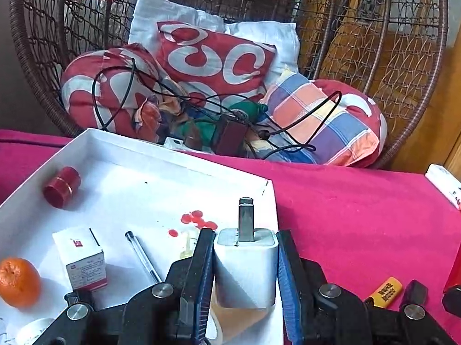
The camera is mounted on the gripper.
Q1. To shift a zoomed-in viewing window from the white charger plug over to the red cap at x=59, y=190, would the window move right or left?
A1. left

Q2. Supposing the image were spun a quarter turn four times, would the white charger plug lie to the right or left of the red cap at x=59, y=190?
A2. right

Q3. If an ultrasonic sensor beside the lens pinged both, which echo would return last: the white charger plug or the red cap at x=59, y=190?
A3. the red cap

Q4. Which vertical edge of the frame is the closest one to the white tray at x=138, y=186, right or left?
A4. left

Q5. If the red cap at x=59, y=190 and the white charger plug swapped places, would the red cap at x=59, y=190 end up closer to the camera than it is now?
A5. yes

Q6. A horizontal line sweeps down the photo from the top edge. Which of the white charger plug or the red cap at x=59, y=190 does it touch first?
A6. the red cap

